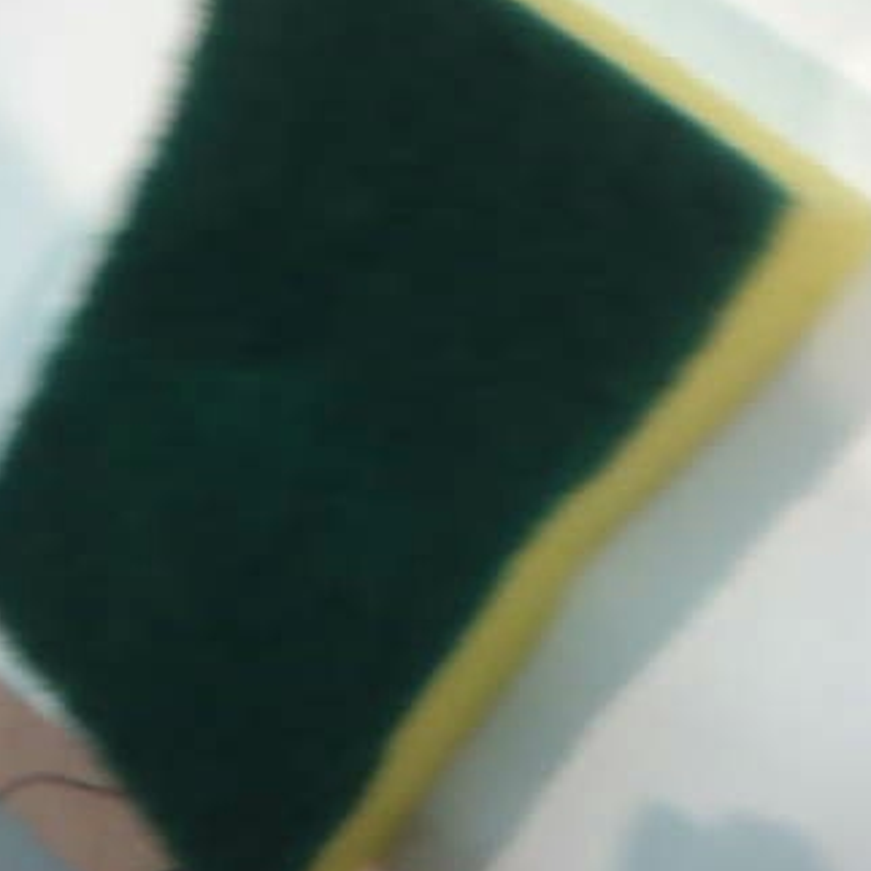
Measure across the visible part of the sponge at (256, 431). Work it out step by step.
Actual span ≈ 10.5 cm
Endpoints: (51, 684), (597, 15)
Apparent span = √((597 - 51)² + (684 - 15)²) = 864 px
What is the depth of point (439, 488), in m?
0.124
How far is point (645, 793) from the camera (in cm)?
14.2
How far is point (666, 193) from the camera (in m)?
0.105
